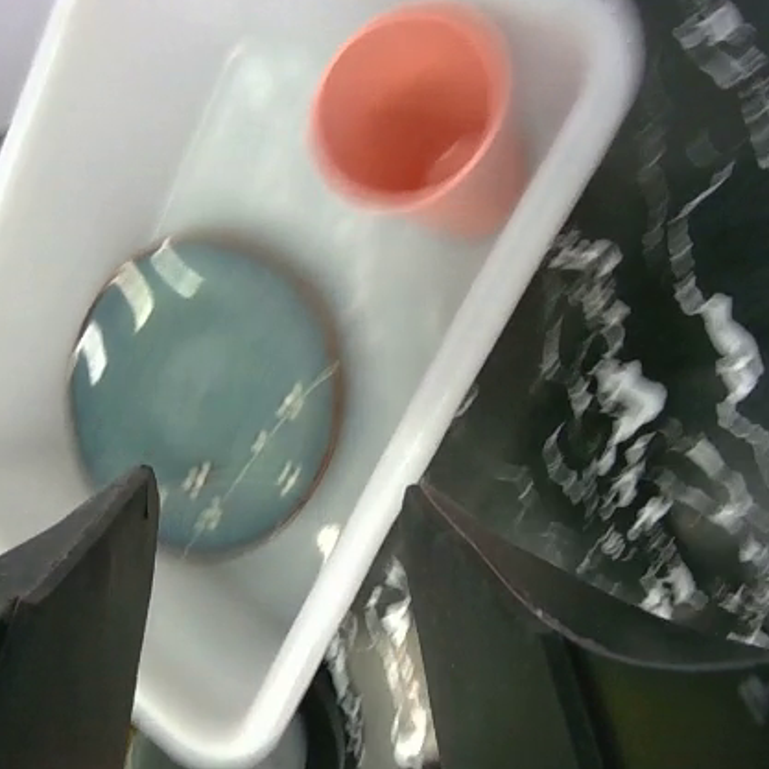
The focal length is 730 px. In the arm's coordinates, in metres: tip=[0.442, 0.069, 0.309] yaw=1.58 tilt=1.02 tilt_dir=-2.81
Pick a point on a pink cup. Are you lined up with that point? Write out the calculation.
Pink cup: at (414, 139)
Going straight down, the gripper lands at: (512, 468)
Error right in the image ≈ -0.039 m
Error up in the image ≈ 0.181 m
Image right, in the arm's axes = (cos(yaw), sin(yaw)) = (cos(1.58), sin(1.58)) = (-0.009, 1.000)
Image up, in the arm's axes = (-sin(yaw), cos(yaw)) = (-1.000, -0.009)
Move = error right × image right + error up × image up = -0.039 × (-0.009, 1.000) + 0.181 × (-1.000, -0.009) = (-0.181, -0.041) m
Target = tip + move = (0.442, 0.069) + (-0.181, -0.041) = (0.261, 0.028) m
Length of the move = √((-0.181)² + (-0.041)²) = 0.186 m
Lined up (within 0.02 m)? 0.186 ≥ 0.02, so no
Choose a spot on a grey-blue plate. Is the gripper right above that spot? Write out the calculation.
Grey-blue plate: at (205, 378)
Going straight down, the gripper lands at: (512, 468)
Error right in the image ≈ -0.195 m
Error up in the image ≈ 0.060 m
Image right, in the arm's axes = (cos(yaw), sin(yaw)) = (cos(1.58), sin(1.58)) = (-0.009, 1.000)
Image up, in the arm's axes = (-sin(yaw), cos(yaw)) = (-1.000, -0.009)
Move = error right × image right + error up × image up = -0.195 × (-0.009, 1.000) + 0.060 × (-1.000, -0.009) = (-0.058, -0.196) m
Target = tip + move = (0.442, 0.069) + (-0.058, -0.196) = (0.384, -0.127) m
Length of the move = √((-0.058)² + (-0.196)²) = 0.204 m
Lined up (within 0.02 m)? 0.204 ≥ 0.02, so no
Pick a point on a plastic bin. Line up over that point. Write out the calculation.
Plastic bin: at (159, 118)
Going straight down, the gripper lands at: (512, 468)
Error right in the image ≈ -0.218 m
Error up in the image ≈ 0.236 m
Image right, in the arm's axes = (cos(yaw), sin(yaw)) = (cos(1.58), sin(1.58)) = (-0.009, 1.000)
Image up, in the arm's axes = (-sin(yaw), cos(yaw)) = (-1.000, -0.009)
Move = error right × image right + error up × image up = -0.218 × (-0.009, 1.000) + 0.236 × (-1.000, -0.009) = (-0.234, -0.220) m
Target = tip + move = (0.442, 0.069) + (-0.234, -0.220) = (0.208, -0.151) m
Length of the move = √((-0.234)² + (-0.220)²) = 0.321 m
Already lined up (within 0.02 m)? 0.321 ≥ 0.02, so no
